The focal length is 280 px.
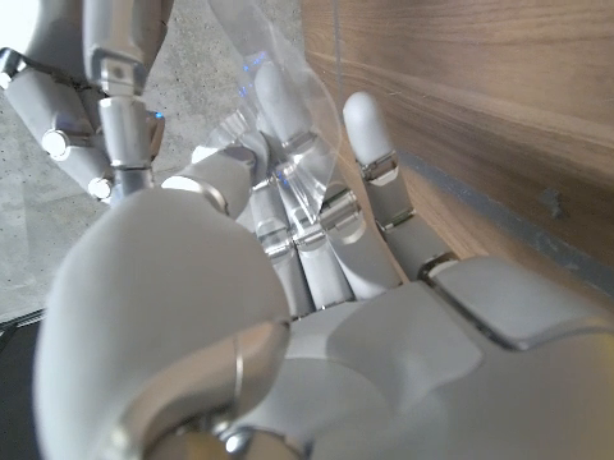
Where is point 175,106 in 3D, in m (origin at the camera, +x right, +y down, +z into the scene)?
(-0.315, -0.271, 0.678)

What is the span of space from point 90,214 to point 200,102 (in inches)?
15.91

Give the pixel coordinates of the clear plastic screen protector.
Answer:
(294, 143)

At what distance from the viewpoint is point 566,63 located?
183 millimetres

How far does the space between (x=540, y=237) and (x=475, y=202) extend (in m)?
0.07

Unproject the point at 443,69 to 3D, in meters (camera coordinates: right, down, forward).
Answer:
(0.130, -0.142, 0.282)

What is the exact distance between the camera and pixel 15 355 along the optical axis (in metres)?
0.61

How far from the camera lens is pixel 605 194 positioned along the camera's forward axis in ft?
0.58

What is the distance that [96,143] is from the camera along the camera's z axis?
0.17m

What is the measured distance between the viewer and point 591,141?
0.586 ft

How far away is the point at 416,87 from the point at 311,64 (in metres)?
0.42

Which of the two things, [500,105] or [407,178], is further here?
[407,178]

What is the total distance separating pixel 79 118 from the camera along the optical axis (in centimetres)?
17.2

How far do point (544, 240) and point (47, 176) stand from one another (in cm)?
93.7

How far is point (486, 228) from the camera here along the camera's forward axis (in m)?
0.27

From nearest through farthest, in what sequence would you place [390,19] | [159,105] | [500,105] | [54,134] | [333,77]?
1. [54,134]
2. [500,105]
3. [390,19]
4. [333,77]
5. [159,105]

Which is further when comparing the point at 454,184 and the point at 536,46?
the point at 454,184

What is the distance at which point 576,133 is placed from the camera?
7.32 inches
